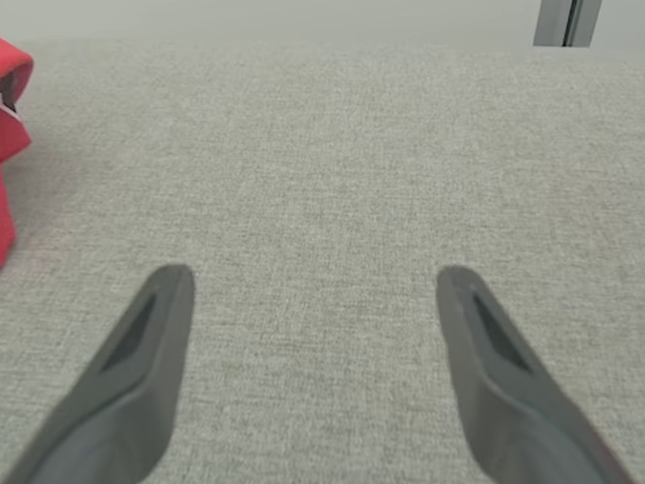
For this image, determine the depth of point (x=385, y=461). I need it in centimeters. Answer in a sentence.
Point (x=385, y=461) lies at roughly 17 centimetres from the camera.
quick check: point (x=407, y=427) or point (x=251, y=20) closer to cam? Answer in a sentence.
Depth-wise, of point (x=407, y=427) and point (x=251, y=20), the nearer is point (x=407, y=427).
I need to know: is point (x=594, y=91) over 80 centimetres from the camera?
Nope
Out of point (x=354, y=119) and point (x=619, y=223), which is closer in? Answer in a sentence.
When point (x=354, y=119) and point (x=619, y=223) are compared by distance to the camera, the closer is point (x=619, y=223).
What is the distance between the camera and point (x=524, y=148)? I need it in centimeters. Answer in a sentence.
In this image, the depth of point (x=524, y=148) is roughly 28 centimetres.
